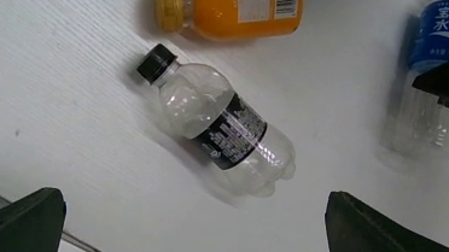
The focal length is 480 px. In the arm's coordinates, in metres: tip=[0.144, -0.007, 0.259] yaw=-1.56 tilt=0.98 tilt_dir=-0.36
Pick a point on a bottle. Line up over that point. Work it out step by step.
Bottle: pixel (206, 112)
Going straight down, the gripper lands at: (53, 168)
Gap right in the picture ≈ 0.105 m
Gap up in the picture ≈ 0.044 m
Picture right, in the arm's axes = (cos(yaw), sin(yaw)) = (cos(-1.56), sin(-1.56)) = (0.011, -1.000)
Picture up, in the arm's axes = (-sin(yaw), cos(yaw)) = (1.000, 0.011)
Move = gap right × picture right + gap up × picture up = 0.105 × (0.011, -1.000) + 0.044 × (1.000, 0.011) = (0.045, -0.105) m
Target = tip + move = (0.144, -0.007) + (0.045, -0.105) = (0.189, -0.112) m
Length of the move = √(0.045² + (-0.105)²) = 0.114 m
Lined up to begin with (within 0.02 m)? 0.114 ≥ 0.02, so no
